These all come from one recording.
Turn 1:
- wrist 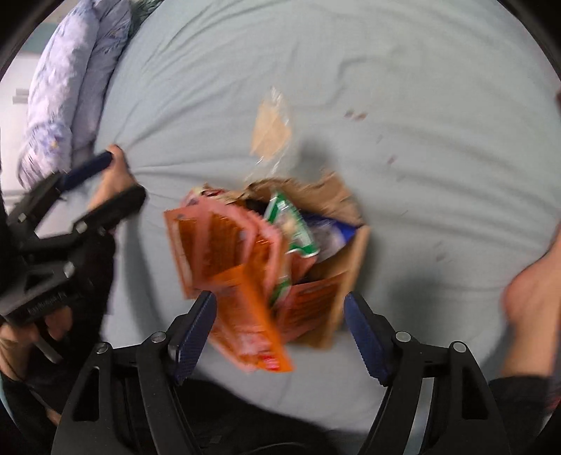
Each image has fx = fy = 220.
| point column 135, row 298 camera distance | 39 cm |
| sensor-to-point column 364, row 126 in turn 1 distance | 25 cm |
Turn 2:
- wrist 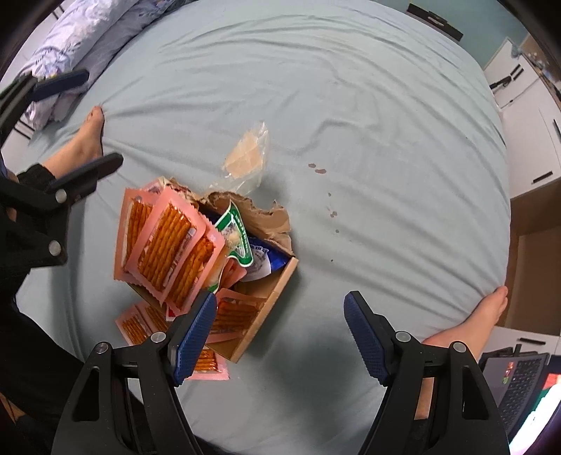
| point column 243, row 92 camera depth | 37 cm |
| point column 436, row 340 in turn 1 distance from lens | 21 cm |
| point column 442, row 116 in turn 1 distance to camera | 21 cm |
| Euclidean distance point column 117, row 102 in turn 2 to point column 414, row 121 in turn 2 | 71 cm |
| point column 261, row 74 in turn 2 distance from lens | 38 cm |
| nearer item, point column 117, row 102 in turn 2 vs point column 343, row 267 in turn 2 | Point column 343, row 267 in turn 2 |
